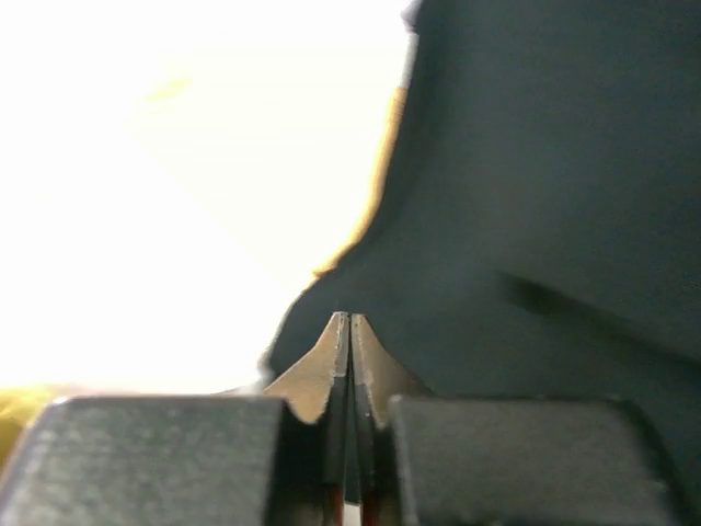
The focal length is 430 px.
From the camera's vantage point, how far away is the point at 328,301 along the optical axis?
35.7 cm

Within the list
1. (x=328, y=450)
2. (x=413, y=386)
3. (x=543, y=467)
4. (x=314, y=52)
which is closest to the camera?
(x=543, y=467)

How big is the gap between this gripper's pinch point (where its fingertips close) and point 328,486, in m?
0.088

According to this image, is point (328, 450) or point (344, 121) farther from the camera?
point (344, 121)

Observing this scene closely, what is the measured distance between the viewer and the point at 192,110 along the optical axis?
55.8 centimetres

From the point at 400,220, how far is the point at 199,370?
255mm

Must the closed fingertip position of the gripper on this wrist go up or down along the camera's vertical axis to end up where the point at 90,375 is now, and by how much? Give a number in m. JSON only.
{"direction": "down", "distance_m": 0.093}

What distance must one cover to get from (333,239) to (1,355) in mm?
390

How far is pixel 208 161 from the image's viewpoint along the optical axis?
1.719 feet

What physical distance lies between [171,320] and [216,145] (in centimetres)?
22.3

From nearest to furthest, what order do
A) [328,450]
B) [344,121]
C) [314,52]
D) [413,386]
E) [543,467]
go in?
[543,467], [328,450], [413,386], [344,121], [314,52]

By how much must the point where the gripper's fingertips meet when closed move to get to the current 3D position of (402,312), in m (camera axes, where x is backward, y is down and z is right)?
(-0.162, 0.013, 0.036)

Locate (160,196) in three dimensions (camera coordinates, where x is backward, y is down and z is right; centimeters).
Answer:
(-51.7, -8.6, -23.5)

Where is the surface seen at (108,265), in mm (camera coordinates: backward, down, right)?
(-493, -2, -284)

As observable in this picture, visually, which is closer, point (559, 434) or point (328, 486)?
point (559, 434)

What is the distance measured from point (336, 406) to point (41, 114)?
2.373ft

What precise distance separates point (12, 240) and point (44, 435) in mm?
639

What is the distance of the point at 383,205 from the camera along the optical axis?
331 mm

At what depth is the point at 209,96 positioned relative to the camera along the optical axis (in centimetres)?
56.3

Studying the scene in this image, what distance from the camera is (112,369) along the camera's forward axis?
0.443 metres

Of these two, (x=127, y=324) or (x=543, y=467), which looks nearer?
(x=543, y=467)

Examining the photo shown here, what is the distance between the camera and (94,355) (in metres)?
0.452

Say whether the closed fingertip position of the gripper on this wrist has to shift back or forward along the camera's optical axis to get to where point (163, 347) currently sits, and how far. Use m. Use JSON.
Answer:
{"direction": "forward", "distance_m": 0.293}

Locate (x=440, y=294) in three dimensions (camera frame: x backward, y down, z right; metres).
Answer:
(-0.286, 0.018, 0.057)

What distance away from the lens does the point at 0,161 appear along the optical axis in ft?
1.905

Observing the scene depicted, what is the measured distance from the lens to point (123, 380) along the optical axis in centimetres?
43.1

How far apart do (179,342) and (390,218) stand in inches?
10.44
